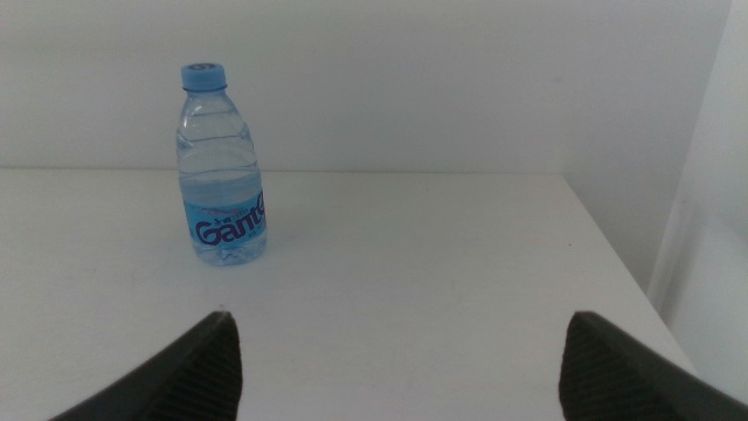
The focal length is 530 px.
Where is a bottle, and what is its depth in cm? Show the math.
Pixel: (216, 158)
Edges: (204, 63), (231, 264)
Size in pixels = √((231 - 204)² + (264 - 63)²) = 203 px
Real size ≈ 16.6 cm
Depth = focal length × real size / size in pixels = 530 × 16.6 / 203 = 43.3 cm
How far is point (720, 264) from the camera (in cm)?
55.2
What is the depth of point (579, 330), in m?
0.110
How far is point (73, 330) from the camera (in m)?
0.384
